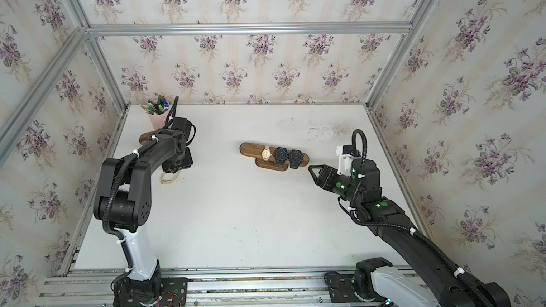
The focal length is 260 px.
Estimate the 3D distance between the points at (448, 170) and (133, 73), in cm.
122.1
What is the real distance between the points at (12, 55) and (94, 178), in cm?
51.9
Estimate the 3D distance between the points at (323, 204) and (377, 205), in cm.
31.5
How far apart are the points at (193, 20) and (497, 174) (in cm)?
103.1
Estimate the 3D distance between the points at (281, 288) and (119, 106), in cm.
98.5
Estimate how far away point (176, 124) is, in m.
0.80
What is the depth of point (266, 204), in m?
0.91
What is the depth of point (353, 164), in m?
0.66
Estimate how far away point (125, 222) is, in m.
0.50
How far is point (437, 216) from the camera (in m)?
0.88
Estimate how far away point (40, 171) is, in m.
0.76
